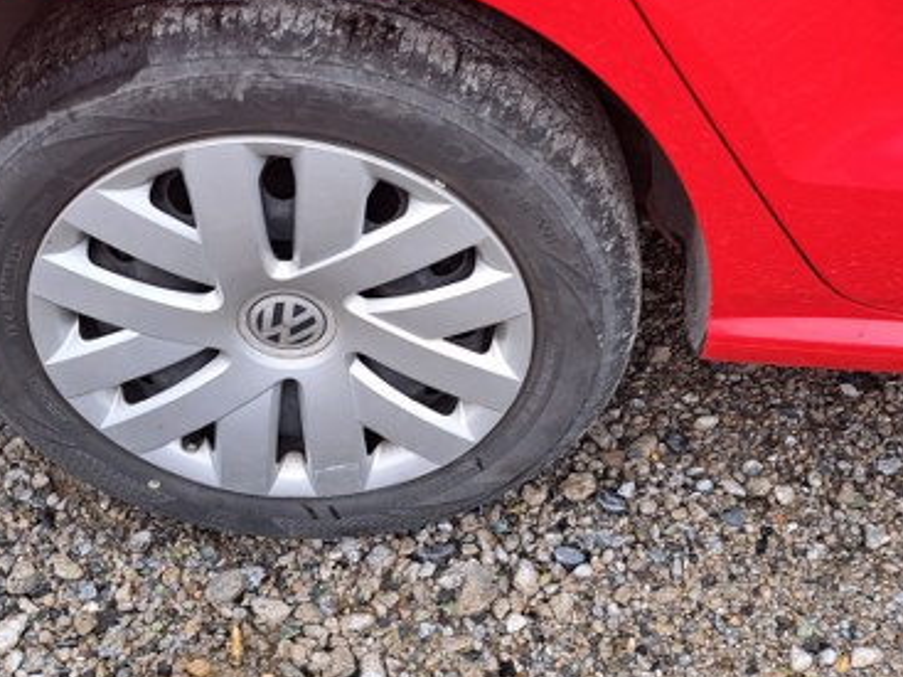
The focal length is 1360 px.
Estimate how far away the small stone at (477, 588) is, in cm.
124.6
